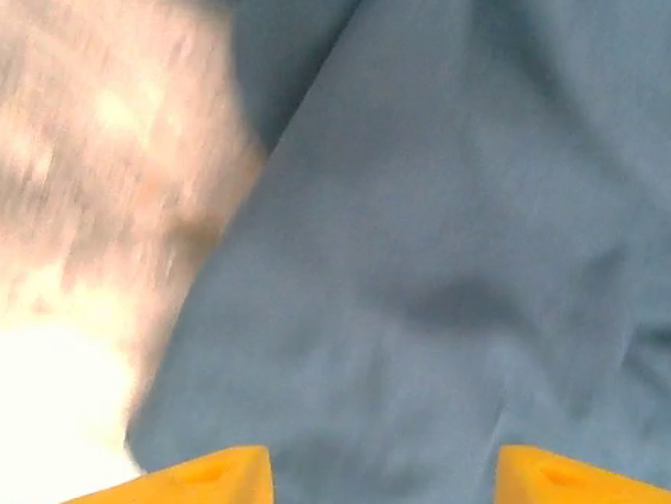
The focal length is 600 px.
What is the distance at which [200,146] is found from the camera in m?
0.179

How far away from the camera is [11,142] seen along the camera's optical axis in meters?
0.171

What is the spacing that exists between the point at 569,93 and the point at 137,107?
0.136 metres

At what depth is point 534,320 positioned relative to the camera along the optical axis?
8.00 inches

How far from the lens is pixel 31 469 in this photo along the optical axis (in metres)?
0.185

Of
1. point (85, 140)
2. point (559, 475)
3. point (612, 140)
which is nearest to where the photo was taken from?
point (559, 475)

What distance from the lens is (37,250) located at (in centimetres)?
17.6

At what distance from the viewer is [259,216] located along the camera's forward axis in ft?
0.603

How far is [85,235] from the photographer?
178 millimetres

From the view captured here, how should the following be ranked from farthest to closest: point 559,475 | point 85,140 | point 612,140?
point 612,140 > point 85,140 > point 559,475

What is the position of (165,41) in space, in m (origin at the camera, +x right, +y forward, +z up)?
(-0.048, 0.173, 0.060)

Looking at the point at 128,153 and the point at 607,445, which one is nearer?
the point at 128,153

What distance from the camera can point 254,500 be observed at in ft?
0.275

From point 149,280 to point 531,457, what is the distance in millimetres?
132

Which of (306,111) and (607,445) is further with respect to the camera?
(607,445)

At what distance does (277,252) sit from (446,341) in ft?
0.211

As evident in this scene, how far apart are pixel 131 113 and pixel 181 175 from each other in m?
0.022

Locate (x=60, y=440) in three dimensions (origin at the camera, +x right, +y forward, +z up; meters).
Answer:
(-0.083, 0.185, -0.057)

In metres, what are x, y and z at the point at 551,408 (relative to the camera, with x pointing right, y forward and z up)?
(0.078, 0.209, -0.056)

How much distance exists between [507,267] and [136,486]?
0.150 m

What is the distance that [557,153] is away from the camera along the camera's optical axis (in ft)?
0.642

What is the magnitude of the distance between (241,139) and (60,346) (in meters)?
0.081
